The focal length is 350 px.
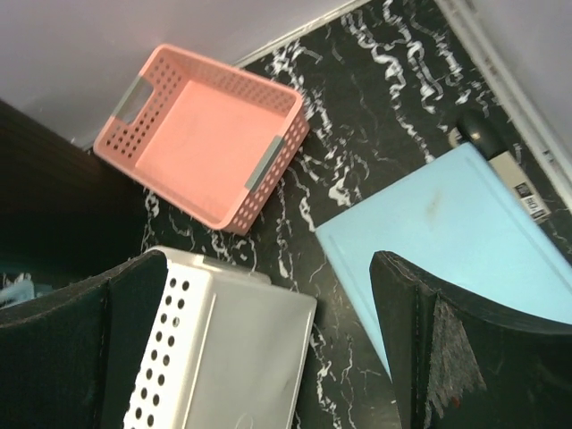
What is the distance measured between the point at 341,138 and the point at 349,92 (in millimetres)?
75

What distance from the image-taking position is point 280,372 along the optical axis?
0.38 m

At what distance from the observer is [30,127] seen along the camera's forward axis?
408 mm

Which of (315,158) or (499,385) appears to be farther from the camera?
(315,158)

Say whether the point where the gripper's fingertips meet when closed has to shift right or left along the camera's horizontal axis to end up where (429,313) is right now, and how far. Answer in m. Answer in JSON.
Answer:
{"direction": "right", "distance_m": 0.046}

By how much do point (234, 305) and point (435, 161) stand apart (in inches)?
10.05

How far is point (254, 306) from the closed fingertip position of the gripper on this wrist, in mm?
182

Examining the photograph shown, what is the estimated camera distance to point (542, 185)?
0.41 metres

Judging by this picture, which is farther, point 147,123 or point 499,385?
point 147,123

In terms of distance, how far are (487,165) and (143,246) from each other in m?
0.50

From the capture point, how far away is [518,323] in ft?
0.23

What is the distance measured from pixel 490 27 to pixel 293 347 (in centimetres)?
50.0

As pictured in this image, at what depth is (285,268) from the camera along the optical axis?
0.48 metres

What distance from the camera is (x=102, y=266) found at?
54.5 cm

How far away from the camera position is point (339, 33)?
22.07 inches

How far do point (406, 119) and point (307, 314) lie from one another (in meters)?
0.29

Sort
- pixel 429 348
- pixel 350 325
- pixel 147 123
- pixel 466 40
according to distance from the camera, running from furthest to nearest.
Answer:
1. pixel 147 123
2. pixel 466 40
3. pixel 350 325
4. pixel 429 348

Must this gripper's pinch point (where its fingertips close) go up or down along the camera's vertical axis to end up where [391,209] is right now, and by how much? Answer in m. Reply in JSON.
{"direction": "up", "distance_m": 0.026}

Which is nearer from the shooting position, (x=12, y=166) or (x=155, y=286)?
(x=155, y=286)

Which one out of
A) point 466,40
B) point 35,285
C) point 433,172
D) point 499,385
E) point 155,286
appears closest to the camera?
point 499,385

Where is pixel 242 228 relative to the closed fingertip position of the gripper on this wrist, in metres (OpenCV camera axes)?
(-0.053, -0.002, 0.338)

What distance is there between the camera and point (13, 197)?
37.6cm

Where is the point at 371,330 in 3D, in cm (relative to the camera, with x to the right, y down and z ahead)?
(8.4, 11.2, 35.0)

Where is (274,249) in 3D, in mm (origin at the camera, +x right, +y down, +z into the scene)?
(-17, 45, 497)

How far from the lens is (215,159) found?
0.57 meters

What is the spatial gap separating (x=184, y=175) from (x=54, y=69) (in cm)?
26.1

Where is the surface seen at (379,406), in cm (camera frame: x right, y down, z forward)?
(10.7, 21.8, 40.3)
